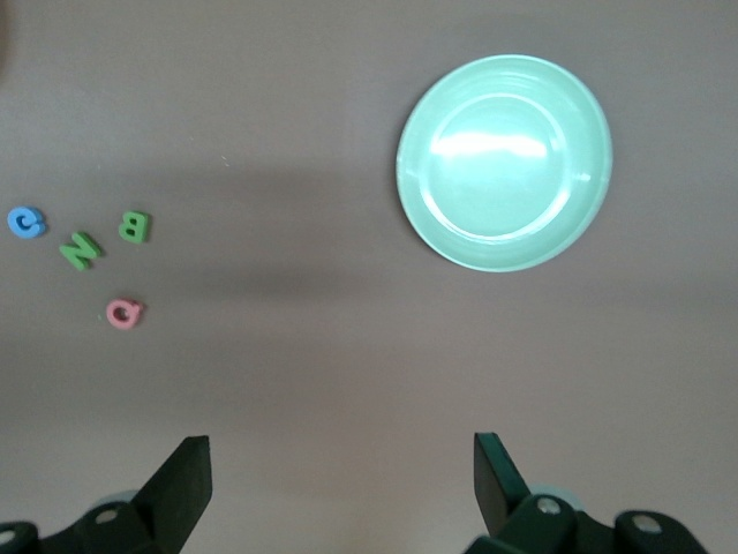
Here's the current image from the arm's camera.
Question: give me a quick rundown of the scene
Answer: A shiny mint-green plate sits on a plain grayish surface toward the upper right. Four small letter-shaped pieces, one blue, two green and one pink, are scattered on the left. Two dark gripper fingers come in from the bottom edge.

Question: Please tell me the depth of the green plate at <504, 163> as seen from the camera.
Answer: 17.0 inches

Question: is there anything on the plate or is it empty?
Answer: The plate is empty.

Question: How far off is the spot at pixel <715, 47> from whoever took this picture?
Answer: 16.1 inches

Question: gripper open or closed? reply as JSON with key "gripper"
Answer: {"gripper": "open"}

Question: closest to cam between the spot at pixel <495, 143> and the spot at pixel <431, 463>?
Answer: the spot at pixel <495, 143>

